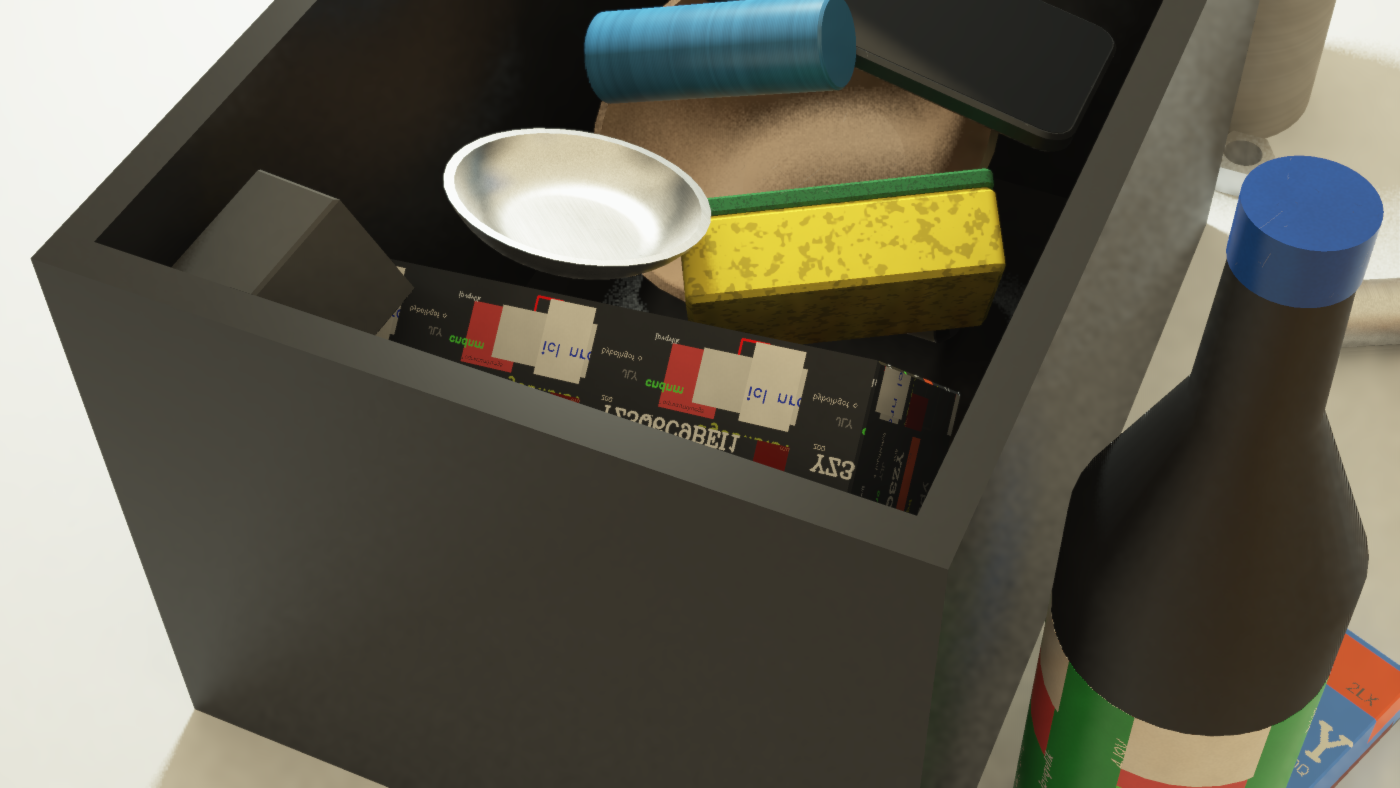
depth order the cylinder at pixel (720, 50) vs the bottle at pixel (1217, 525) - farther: the cylinder
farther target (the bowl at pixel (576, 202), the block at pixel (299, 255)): the bowl
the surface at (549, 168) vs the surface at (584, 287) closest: the surface at (549, 168)
